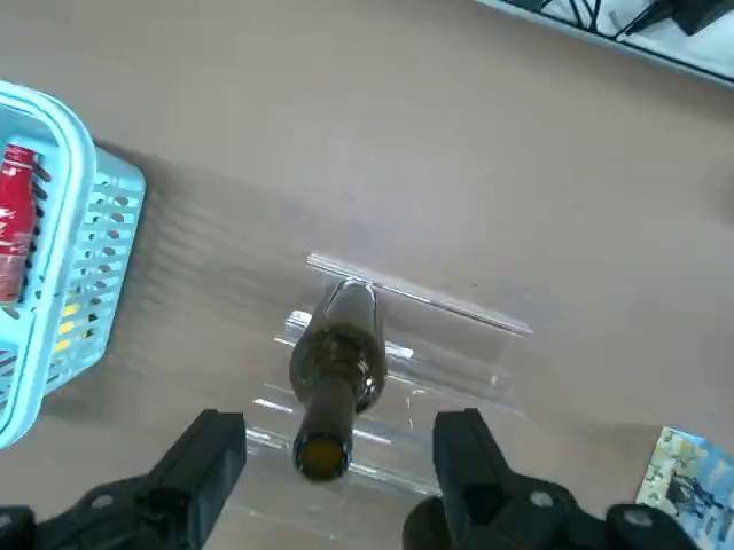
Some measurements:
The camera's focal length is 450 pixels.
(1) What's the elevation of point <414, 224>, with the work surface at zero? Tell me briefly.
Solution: Its height is 0 millimetres.
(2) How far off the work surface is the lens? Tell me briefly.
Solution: It's 544 millimetres up.
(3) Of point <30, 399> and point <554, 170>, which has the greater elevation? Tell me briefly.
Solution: Point <30, 399> is higher.
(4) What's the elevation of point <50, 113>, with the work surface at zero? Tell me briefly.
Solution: It's 178 millimetres up.
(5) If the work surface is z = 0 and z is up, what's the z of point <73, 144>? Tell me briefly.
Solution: Its height is 177 millimetres.
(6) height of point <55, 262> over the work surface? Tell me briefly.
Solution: It's 174 millimetres up.
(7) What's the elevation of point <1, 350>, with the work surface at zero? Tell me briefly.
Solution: It's 25 millimetres up.
